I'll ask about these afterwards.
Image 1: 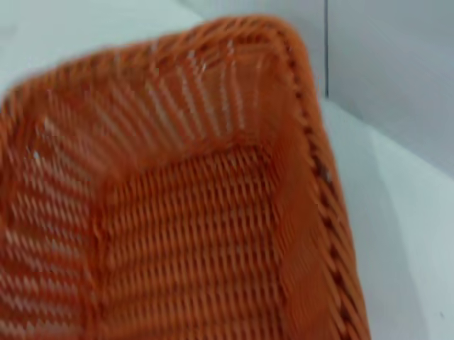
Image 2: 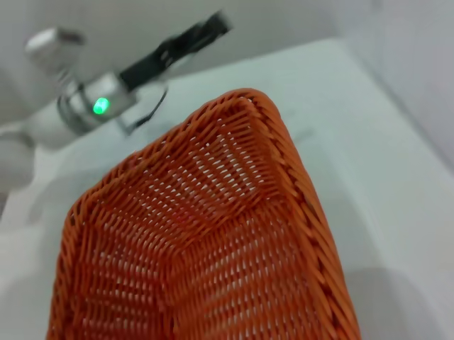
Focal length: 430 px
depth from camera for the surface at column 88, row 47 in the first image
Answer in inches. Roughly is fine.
approximately 18 in
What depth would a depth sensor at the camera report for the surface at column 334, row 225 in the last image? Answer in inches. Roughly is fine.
approximately 19 in
